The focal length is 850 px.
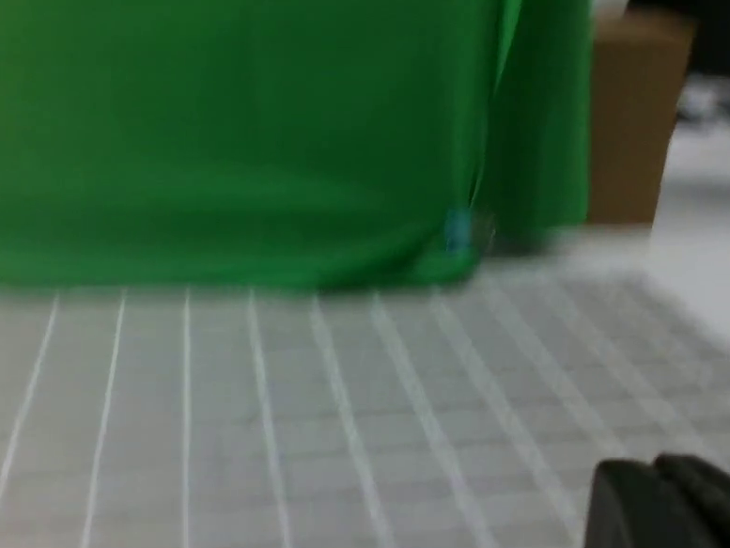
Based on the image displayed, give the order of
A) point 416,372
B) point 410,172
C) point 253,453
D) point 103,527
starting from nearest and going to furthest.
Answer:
point 103,527, point 253,453, point 416,372, point 410,172

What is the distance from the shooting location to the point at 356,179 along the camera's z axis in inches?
24.65

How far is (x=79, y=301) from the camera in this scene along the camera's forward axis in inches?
24.32

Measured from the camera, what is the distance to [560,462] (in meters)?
0.46

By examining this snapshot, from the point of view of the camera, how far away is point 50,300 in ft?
2.02

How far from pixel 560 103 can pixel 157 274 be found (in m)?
0.32

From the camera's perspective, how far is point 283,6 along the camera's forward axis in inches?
22.33

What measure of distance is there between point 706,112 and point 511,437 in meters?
0.88

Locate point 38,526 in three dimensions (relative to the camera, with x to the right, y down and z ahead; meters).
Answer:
(-0.157, 0.122, 0.405)

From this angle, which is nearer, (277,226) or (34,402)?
(34,402)

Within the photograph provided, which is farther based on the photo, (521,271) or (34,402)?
(521,271)

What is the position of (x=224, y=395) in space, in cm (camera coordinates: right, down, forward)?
(-8.5, 7.3, 51.1)

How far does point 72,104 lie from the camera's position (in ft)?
1.89

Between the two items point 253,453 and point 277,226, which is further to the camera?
point 277,226

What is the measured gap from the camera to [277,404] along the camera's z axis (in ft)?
1.66

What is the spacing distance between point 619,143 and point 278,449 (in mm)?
429

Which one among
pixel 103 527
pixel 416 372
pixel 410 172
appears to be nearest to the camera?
pixel 103 527

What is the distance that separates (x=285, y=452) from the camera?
1.519ft

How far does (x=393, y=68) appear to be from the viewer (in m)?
0.59

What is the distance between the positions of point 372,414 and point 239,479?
0.307 feet

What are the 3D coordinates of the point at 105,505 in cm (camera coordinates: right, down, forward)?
(-12.9, 11.5, 42.0)

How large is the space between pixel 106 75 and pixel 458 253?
28.1 cm

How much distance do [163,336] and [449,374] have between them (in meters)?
0.20
